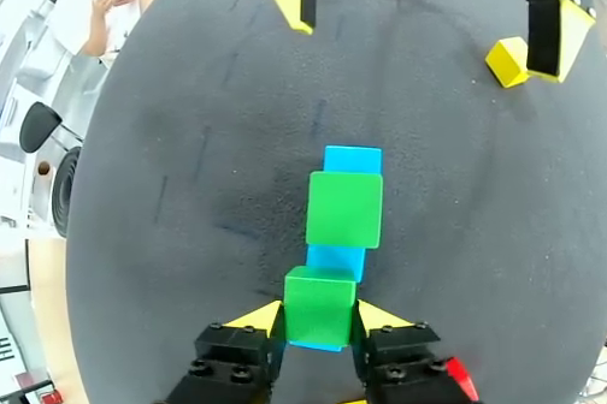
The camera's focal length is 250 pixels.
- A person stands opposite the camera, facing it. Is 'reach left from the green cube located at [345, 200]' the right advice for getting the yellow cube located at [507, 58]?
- Yes.
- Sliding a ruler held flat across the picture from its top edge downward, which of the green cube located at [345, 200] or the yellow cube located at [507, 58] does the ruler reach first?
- The yellow cube.
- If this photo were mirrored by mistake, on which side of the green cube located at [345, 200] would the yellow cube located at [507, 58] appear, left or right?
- Left.
